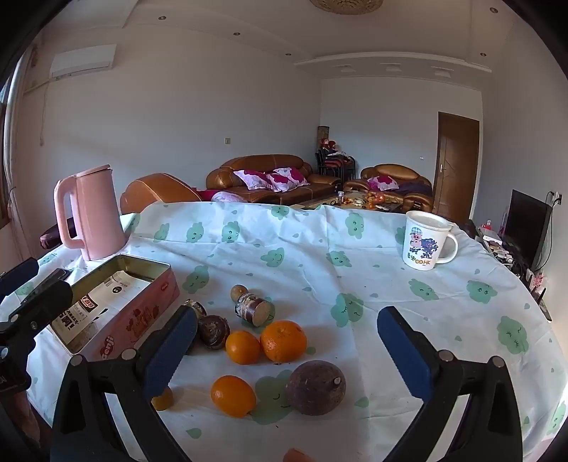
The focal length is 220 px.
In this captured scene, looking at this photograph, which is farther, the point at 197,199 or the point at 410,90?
the point at 410,90

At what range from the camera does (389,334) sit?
9.0cm

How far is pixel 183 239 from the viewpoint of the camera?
1.569ft

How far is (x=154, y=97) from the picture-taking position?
1.74 m

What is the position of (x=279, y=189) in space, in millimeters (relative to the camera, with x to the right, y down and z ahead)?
(-97, -703, 2736)

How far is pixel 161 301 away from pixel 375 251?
407 mm

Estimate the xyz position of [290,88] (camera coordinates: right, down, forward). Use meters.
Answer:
(0.079, -2.968, 3.365)

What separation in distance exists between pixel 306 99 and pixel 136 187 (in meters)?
3.91

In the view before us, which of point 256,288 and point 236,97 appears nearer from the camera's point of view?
point 256,288

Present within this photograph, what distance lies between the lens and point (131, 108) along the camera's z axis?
1574 millimetres

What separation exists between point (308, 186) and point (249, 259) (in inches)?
116.54

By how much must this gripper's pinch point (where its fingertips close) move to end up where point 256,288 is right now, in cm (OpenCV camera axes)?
(-4.7, 2.9, 19.1)

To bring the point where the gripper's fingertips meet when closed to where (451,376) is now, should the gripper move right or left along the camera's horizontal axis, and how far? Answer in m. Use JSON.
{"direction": "right", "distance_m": 0.055}

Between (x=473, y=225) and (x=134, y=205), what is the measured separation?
5.07 metres

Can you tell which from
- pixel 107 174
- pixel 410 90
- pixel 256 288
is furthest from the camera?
pixel 410 90

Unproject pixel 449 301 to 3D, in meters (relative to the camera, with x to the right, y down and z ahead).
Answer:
(0.263, 0.091, 0.271)

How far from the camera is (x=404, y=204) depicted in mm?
2710

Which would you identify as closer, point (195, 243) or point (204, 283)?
point (204, 283)

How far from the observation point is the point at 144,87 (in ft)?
5.18

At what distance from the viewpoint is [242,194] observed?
2221 millimetres

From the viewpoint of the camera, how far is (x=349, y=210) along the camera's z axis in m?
0.49

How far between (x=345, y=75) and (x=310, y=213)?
15.689 ft

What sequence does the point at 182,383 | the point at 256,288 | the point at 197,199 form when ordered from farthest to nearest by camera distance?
the point at 197,199 → the point at 256,288 → the point at 182,383

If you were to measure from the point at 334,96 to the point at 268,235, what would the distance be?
15.987 ft

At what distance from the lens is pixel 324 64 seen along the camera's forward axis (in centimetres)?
308.7

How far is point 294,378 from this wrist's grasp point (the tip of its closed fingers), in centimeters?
7.3

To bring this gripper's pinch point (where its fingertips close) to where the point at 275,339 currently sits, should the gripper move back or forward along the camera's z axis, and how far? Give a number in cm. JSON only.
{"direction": "forward", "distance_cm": 6.7}
